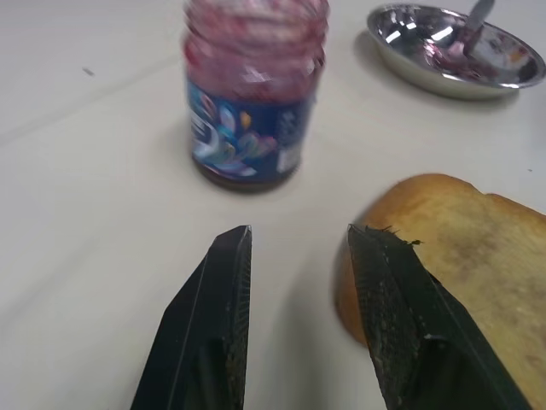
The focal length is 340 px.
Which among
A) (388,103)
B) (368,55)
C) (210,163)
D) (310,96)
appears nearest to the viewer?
(310,96)

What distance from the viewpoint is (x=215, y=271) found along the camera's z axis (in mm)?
76

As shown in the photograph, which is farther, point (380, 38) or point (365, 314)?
point (380, 38)

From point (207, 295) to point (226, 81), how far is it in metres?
0.083

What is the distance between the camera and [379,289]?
0.267 feet

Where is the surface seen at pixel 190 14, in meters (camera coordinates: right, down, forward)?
(-0.030, -0.071, 0.122)

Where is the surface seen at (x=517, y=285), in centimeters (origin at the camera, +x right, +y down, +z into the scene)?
(9.2, 2.9, 12.6)

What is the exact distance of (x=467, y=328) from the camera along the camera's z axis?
63 mm

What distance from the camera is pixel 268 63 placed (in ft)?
0.378

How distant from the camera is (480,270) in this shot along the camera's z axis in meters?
0.128

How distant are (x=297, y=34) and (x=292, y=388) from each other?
4.62 inches

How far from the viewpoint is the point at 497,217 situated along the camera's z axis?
14.8cm

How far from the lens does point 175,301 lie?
0.069 m

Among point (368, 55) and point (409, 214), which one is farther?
point (368, 55)

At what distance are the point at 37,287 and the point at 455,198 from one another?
0.174 m

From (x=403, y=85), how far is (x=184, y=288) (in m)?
0.246

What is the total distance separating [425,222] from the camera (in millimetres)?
138

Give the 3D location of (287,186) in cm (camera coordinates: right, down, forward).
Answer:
(0.7, -1.1, 17.1)

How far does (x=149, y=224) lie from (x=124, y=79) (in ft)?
0.392

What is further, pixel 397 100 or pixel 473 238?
pixel 397 100

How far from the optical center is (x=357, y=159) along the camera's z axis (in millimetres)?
191

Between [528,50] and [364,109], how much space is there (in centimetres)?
16.7

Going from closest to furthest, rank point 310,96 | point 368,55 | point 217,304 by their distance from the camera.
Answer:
point 217,304 → point 310,96 → point 368,55
